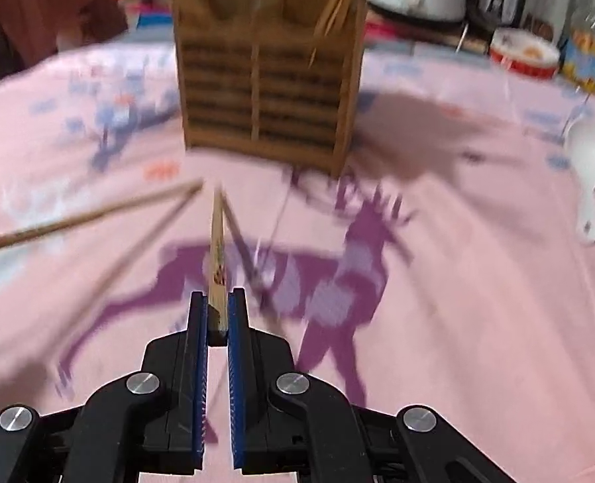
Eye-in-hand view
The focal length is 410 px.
Compute the depth of the spot at (462, 218) in camera coordinates. Report lengths in cm.
27.6
Find the real distance, not the image one, between the spot at (307, 362) and the spot at (501, 308). Report lengths in cm.
12.3
Can you tell how far the spot at (467, 240) is from the camera (cm)?
26.2
Quick one: depth of the spot at (501, 308) (cm)?
22.4
The spot at (316, 237) vs the spot at (307, 362), which is nearer the lens?
spot at (307, 362)
distance camera the spot at (110, 291)
Report lengths in cm.
22.2
